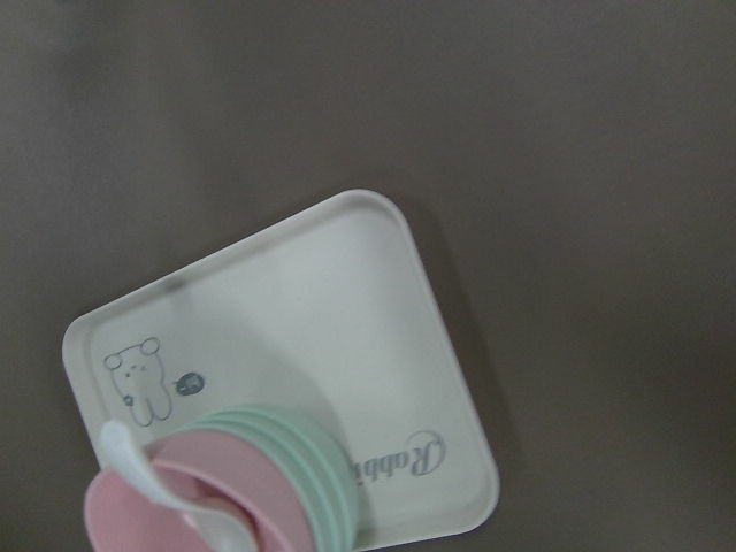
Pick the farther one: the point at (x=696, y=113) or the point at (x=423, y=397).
the point at (x=423, y=397)
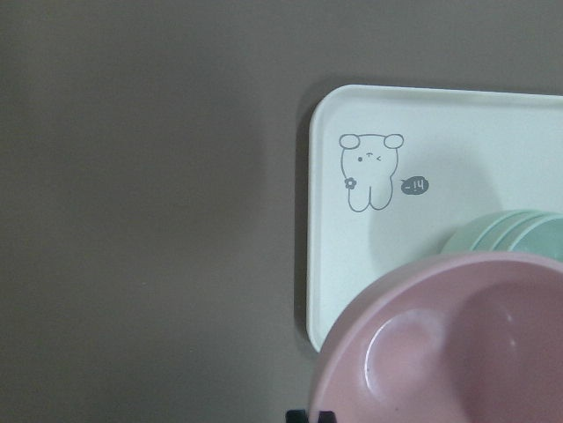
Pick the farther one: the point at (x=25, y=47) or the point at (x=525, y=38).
the point at (x=525, y=38)
